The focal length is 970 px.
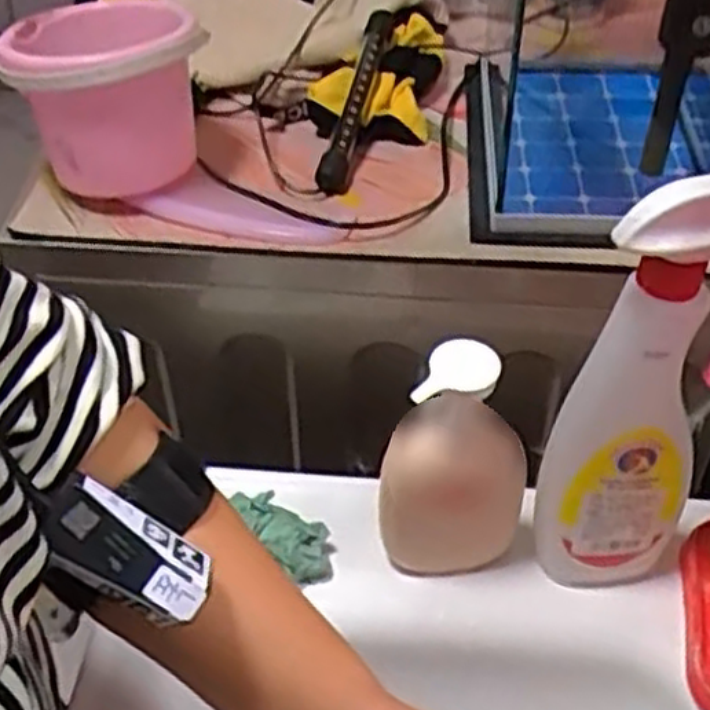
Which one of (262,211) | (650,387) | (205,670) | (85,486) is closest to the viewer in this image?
(85,486)

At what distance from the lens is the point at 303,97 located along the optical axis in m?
0.768

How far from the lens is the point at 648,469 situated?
1.799 feet

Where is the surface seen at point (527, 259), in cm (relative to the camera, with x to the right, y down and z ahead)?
(11.7, -6.5, 65.7)

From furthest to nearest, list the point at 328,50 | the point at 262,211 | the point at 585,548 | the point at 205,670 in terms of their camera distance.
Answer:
the point at 328,50
the point at 262,211
the point at 585,548
the point at 205,670

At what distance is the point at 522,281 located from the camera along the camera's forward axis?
65.8 cm

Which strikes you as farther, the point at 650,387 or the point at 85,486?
the point at 650,387

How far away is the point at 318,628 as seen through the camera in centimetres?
44.9

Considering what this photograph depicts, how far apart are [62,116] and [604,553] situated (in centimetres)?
45.1

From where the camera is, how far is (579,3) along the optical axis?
0.850 metres

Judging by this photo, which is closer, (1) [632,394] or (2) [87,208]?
(1) [632,394]

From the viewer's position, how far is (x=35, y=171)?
0.713m

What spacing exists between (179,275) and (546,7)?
42.8 cm

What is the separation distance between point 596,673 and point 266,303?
32.9 cm

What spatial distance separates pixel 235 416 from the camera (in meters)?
0.753

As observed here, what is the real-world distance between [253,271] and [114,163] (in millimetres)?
121

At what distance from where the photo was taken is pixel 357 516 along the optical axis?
66.0cm

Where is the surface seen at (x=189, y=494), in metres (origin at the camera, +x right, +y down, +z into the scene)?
(-0.072, 0.061, 0.426)

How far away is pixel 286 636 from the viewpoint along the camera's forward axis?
17.13 inches

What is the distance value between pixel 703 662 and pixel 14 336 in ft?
1.434

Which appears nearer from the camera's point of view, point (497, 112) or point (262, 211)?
point (262, 211)

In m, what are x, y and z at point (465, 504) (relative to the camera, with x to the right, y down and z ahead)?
(0.064, 0.086, 0.565)

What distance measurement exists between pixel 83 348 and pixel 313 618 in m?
0.161
